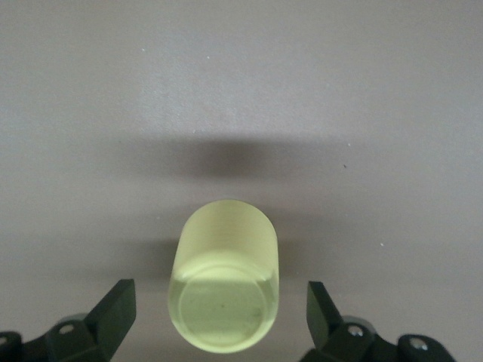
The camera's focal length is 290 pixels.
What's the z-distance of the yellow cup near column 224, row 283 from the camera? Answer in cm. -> About 14.1 centimetres.
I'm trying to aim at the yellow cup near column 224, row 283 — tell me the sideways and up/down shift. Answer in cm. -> Right 0.1 centimetres, then up 1.3 centimetres.
